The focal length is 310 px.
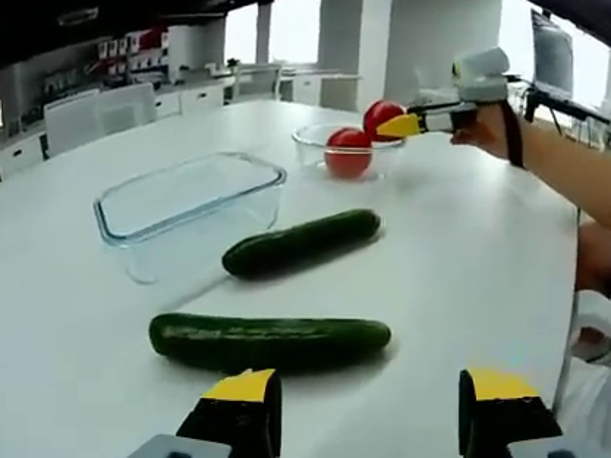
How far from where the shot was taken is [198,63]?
6.148 meters

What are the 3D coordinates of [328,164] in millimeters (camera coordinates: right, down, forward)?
(32, -92, 439)

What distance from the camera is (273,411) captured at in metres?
0.092

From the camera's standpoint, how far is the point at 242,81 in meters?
2.598

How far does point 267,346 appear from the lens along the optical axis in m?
0.173

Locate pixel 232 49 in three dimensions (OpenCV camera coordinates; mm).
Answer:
(-1829, -3944, 5983)

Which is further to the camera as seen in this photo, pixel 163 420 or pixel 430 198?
pixel 430 198

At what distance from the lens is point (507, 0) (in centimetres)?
278.4

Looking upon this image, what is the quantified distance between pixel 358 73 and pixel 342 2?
3.651 feet

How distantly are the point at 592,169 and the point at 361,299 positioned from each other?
34.1cm

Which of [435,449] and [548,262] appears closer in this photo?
[435,449]

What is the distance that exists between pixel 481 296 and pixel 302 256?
0.526 ft

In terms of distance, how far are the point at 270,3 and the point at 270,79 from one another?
4077 mm

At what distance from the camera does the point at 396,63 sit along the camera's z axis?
14.475ft

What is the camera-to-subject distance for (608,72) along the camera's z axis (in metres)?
2.111

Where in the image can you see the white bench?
(21, 348)

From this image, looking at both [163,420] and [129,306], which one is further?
[129,306]

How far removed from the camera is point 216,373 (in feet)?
0.601
